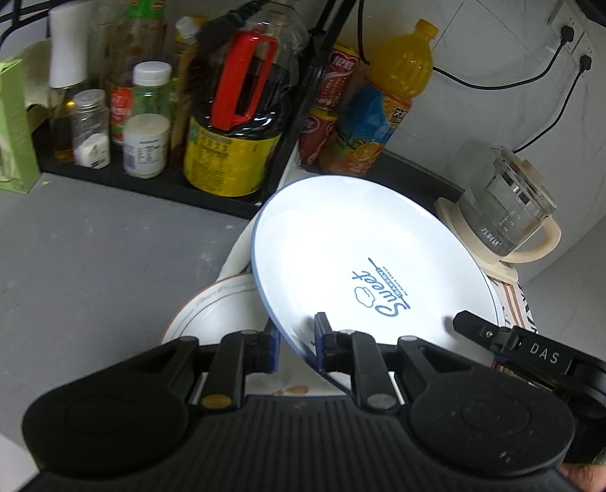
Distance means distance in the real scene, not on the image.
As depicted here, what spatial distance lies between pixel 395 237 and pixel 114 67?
0.359 metres

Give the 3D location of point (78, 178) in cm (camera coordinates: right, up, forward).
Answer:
(-27.7, 9.5, 26.3)

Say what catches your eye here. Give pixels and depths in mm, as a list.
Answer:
- orange-rimmed plate (212, 314): 223 mm

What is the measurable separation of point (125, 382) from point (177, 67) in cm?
28.9

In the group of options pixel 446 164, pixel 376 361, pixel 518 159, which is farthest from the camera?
pixel 446 164

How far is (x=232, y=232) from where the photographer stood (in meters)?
0.309

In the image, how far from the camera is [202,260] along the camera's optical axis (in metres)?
0.275

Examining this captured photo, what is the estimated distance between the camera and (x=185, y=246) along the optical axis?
0.911 ft

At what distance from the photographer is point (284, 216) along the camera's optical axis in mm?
198

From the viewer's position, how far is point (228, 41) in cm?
17.1

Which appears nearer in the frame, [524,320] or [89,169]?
[89,169]

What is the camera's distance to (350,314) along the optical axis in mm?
188

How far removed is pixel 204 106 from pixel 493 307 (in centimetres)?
31.7

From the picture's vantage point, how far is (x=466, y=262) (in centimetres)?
22.1

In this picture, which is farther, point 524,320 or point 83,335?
point 524,320

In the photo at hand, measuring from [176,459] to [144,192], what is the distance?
12.48 inches

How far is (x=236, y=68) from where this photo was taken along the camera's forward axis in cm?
19.2

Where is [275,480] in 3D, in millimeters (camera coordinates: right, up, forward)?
(-4, -40, 38)
